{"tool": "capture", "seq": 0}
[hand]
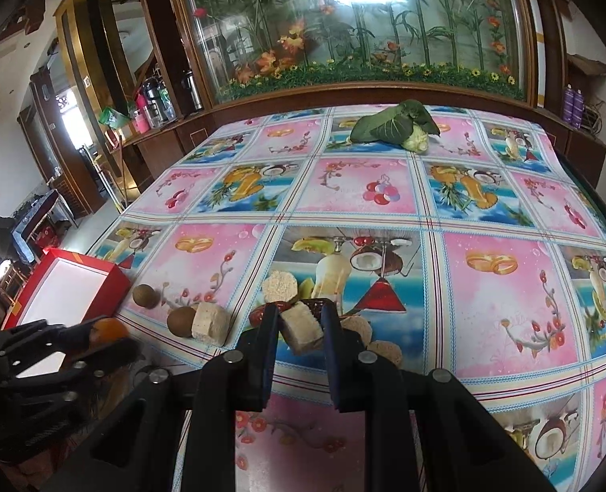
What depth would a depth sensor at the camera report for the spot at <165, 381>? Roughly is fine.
2 inches
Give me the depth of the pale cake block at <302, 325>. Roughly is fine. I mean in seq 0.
4 inches
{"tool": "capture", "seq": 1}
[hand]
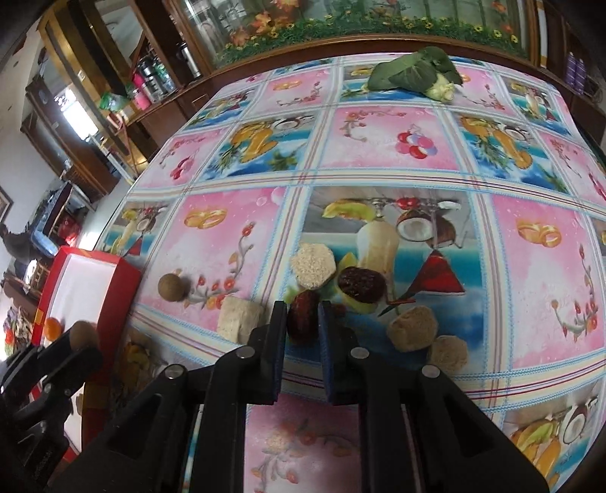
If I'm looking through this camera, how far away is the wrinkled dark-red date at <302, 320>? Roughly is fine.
5 inches
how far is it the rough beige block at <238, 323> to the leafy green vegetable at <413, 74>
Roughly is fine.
13 inches
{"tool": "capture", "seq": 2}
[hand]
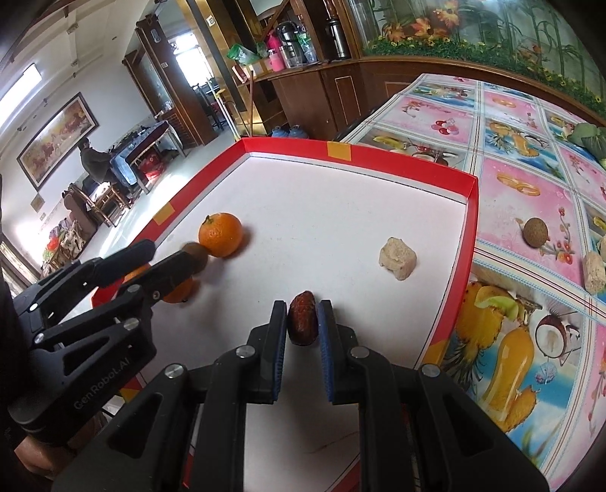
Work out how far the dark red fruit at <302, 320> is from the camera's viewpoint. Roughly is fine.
4 inches
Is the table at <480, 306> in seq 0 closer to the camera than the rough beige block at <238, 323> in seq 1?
no
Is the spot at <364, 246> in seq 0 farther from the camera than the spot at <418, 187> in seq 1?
yes
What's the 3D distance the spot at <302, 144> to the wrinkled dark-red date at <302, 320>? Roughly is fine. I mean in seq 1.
7 inches
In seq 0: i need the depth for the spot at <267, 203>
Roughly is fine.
11 inches
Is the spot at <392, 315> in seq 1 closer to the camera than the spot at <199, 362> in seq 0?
yes
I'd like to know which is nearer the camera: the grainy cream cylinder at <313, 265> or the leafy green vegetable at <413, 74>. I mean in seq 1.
the grainy cream cylinder
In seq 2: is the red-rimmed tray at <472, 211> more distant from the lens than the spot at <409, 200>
no
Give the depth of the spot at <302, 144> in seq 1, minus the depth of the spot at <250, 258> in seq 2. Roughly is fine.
2 inches
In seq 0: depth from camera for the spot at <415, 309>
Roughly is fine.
6 inches
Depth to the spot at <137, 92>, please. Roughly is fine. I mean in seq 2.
116 inches
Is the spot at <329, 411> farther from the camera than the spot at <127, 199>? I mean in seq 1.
no
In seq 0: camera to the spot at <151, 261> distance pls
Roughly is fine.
10 inches
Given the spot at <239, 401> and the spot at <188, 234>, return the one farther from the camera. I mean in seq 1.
the spot at <188, 234>
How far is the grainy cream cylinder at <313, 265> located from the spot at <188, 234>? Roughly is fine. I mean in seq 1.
5 inches
